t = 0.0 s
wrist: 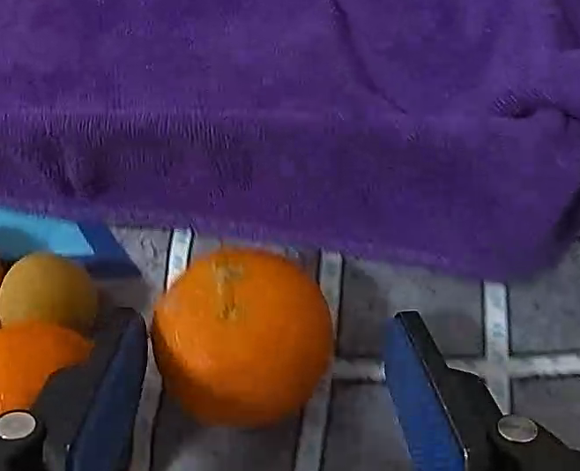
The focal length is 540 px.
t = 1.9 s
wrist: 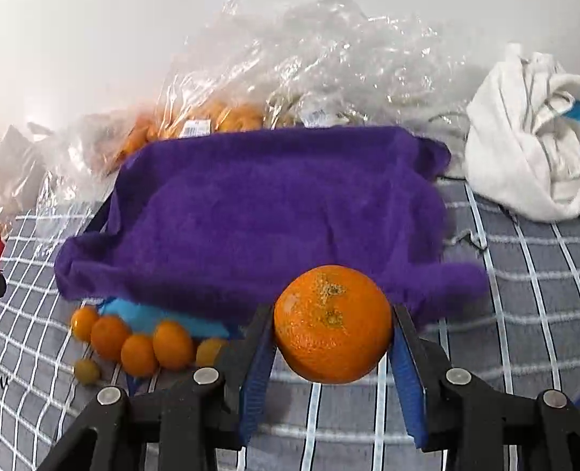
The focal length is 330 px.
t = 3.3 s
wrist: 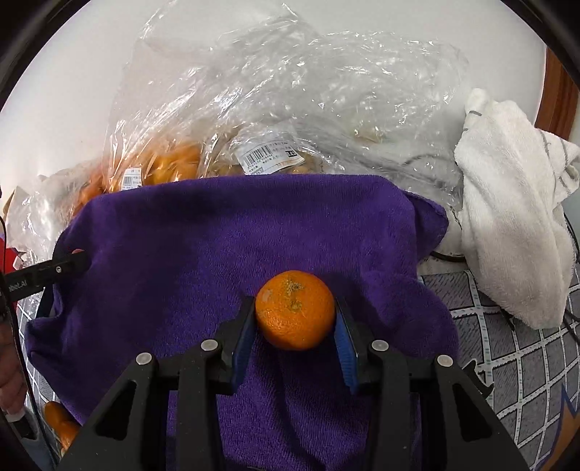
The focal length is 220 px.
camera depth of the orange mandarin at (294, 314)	10cm
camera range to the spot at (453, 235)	15cm
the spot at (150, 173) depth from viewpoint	20cm
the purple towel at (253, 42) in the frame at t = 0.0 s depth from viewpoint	18cm
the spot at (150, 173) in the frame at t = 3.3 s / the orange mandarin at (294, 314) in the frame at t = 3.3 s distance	22cm
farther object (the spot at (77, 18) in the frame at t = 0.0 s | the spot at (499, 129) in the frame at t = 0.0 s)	the spot at (77, 18) in the frame at t = 0.0 s
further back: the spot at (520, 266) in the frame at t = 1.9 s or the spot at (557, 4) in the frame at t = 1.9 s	the spot at (557, 4) in the frame at t = 1.9 s
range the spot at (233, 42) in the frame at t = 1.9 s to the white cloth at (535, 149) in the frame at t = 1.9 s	39cm
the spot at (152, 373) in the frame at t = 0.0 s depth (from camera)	13cm
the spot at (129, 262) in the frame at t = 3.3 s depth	16cm
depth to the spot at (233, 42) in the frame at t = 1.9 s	40cm
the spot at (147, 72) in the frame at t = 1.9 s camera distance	48cm
